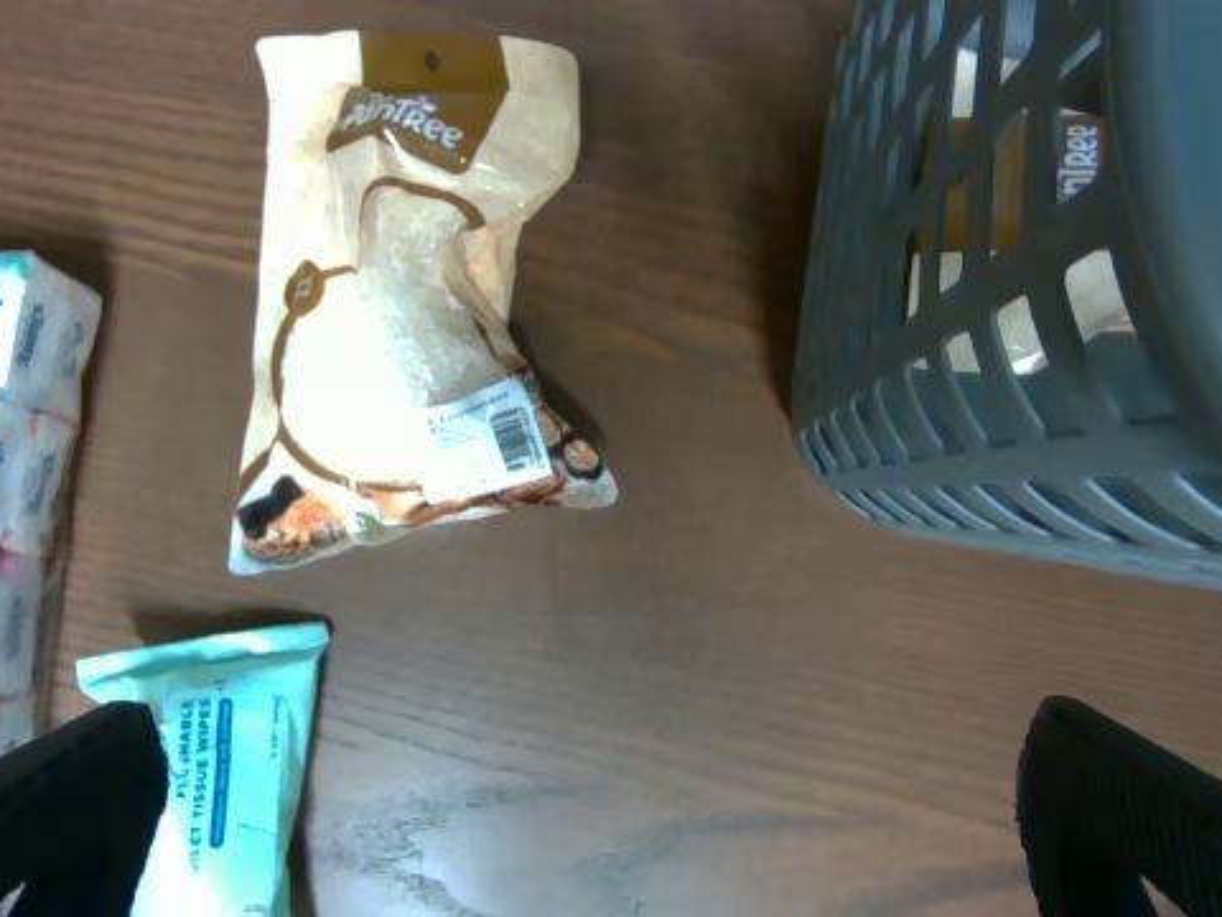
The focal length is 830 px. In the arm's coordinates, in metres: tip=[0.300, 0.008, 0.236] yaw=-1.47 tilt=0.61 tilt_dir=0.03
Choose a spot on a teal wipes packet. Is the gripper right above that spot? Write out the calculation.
Teal wipes packet: at (227, 686)
Where the gripper would land: (516, 632)
Error right in the picture ≈ -0.105 m
Error up in the picture ≈ -0.018 m
Picture right, in the arm's axes = (cos(yaw), sin(yaw)) = (cos(-1.47), sin(-1.47)) = (0.101, -0.995)
Picture up, in the arm's axes = (-sin(yaw), cos(yaw)) = (0.995, 0.101)
Move = error right × picture right + error up × picture up = -0.105 × (0.101, -0.995) + (-0.018) × (0.995, 0.101) = (-0.029, 0.103) m
Goal = tip + move = (0.300, 0.008) + (-0.029, 0.103) = (0.271, 0.111) m
Distance to move = √((-0.029)² + 0.103²) = 0.107 m
Lined up (within 0.02 m)? 0.107 ≥ 0.02, so no
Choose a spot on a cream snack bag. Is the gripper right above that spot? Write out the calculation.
Cream snack bag: at (408, 434)
Where the gripper would land: (516, 632)
Error right in the picture ≈ -0.043 m
Error up in the picture ≈ 0.077 m
Picture right, in the arm's axes = (cos(yaw), sin(yaw)) = (cos(-1.47), sin(-1.47)) = (0.101, -0.995)
Picture up, in the arm's axes = (-sin(yaw), cos(yaw)) = (0.995, 0.101)
Move = error right × picture right + error up × picture up = -0.043 × (0.101, -0.995) + 0.077 × (0.995, 0.101) = (0.072, 0.051) m
Goal = tip + move = (0.300, 0.008) + (0.072, 0.051) = (0.372, 0.059) m
Distance to move = √(0.072² + 0.051²) = 0.088 m
Lined up (within 0.02 m)? 0.088 ≥ 0.02, so no
